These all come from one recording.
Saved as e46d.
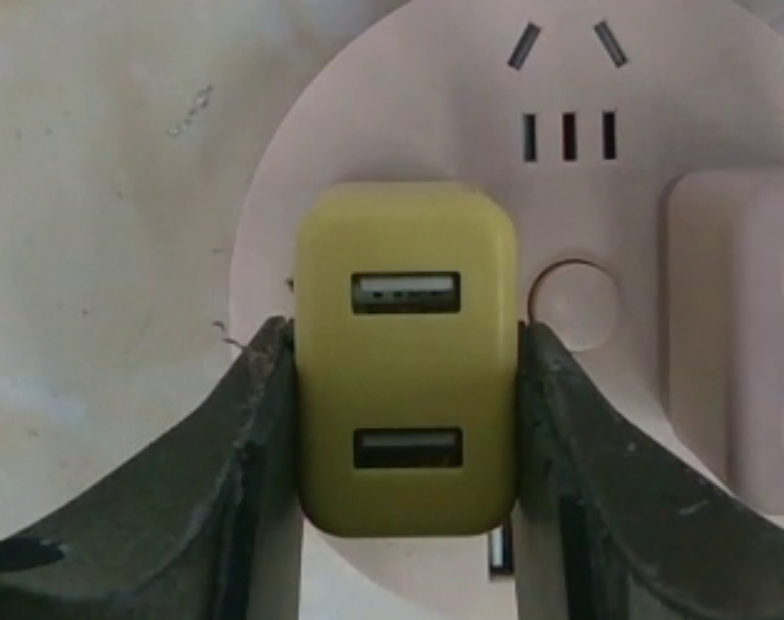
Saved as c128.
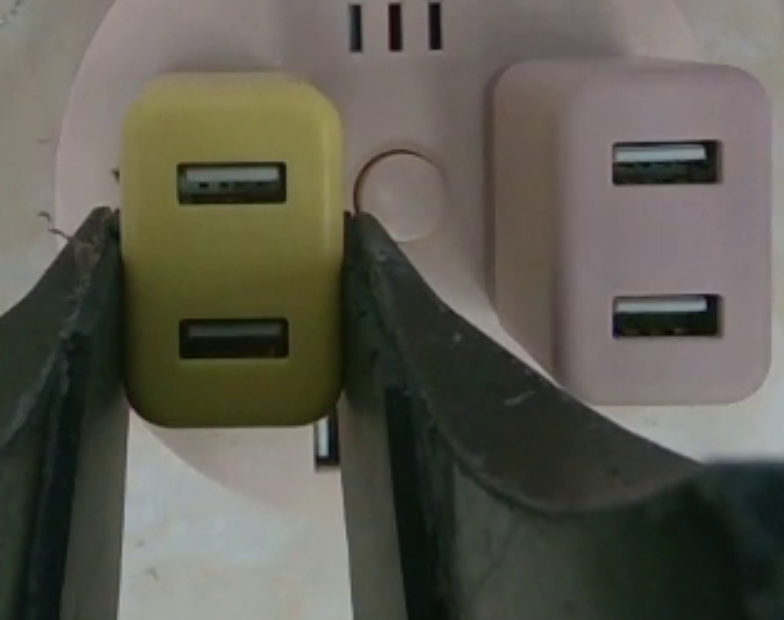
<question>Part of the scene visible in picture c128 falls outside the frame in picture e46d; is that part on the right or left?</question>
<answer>Right</answer>
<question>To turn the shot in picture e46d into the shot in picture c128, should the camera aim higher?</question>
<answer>No</answer>
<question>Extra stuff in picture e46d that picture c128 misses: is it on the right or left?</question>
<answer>Left</answer>
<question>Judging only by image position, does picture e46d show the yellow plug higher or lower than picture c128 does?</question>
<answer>Lower</answer>
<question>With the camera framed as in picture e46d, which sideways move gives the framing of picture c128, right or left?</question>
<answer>Right</answer>
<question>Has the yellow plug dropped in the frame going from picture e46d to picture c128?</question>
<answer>No</answer>
